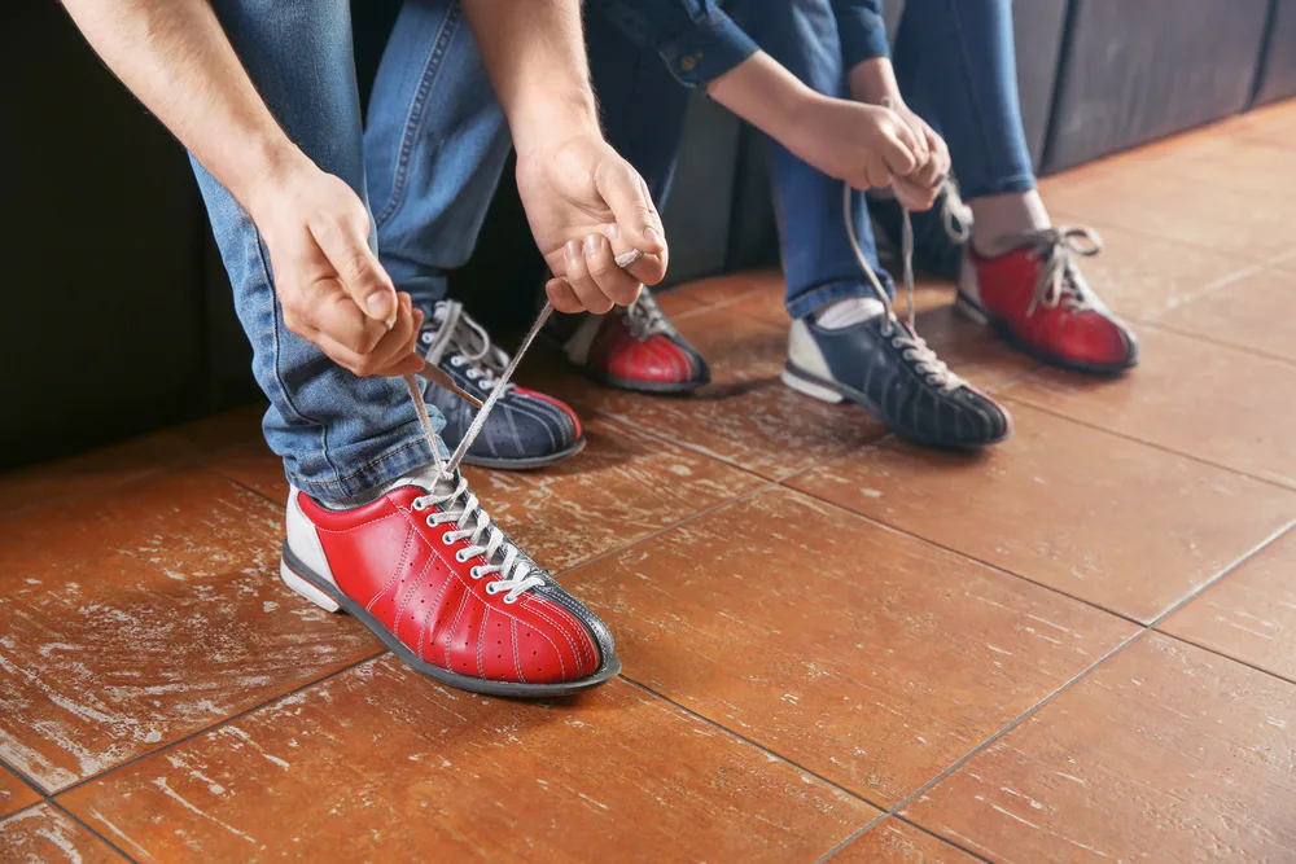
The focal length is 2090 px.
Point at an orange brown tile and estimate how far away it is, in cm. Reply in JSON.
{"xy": [837, 637], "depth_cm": 161.8}
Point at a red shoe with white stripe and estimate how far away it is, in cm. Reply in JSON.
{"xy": [446, 591], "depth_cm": 154.0}
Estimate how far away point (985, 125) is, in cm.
218.5
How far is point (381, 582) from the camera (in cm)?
156.4
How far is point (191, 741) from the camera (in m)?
1.44
